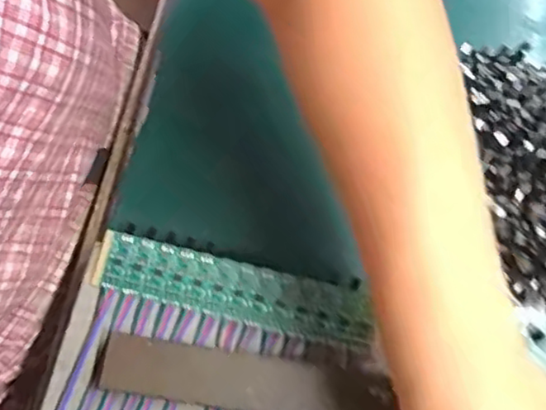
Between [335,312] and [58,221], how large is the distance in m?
0.17

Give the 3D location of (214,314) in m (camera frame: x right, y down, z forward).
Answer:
(-0.033, 0.062, 0.363)

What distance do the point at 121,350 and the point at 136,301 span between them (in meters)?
0.04

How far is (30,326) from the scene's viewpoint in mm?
423

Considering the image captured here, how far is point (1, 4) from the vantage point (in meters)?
0.25

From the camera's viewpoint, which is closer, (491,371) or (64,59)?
(491,371)

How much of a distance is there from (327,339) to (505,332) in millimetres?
113

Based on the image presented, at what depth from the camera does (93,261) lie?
0.37 meters

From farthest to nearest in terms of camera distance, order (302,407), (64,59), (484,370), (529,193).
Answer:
(529,193)
(302,407)
(64,59)
(484,370)

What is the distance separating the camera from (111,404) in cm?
34.2

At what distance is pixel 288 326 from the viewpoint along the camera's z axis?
36.1 centimetres

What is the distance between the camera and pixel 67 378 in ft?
1.15

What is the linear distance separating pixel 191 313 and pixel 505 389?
0.17 metres

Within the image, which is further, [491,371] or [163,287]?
[163,287]

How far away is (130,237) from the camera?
1.218 feet

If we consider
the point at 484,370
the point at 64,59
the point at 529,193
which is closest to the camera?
the point at 484,370

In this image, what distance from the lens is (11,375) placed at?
439 mm

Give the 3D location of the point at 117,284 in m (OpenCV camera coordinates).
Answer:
(-0.089, 0.046, 0.365)

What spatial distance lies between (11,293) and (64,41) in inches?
5.97

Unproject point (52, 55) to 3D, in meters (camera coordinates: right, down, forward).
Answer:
(-0.099, -0.067, 0.286)

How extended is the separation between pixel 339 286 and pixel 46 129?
0.591 feet

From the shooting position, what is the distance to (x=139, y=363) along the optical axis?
0.34 meters
